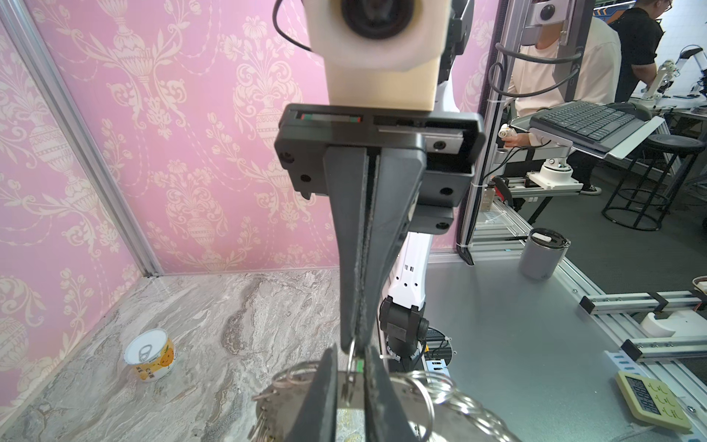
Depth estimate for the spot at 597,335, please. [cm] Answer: 54.7 cm
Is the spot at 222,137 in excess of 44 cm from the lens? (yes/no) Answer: Yes
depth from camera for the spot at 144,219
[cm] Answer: 75.0 cm
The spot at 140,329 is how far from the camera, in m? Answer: 0.618 m
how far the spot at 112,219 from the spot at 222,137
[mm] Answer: 406 mm
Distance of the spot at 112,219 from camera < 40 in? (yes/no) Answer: Yes
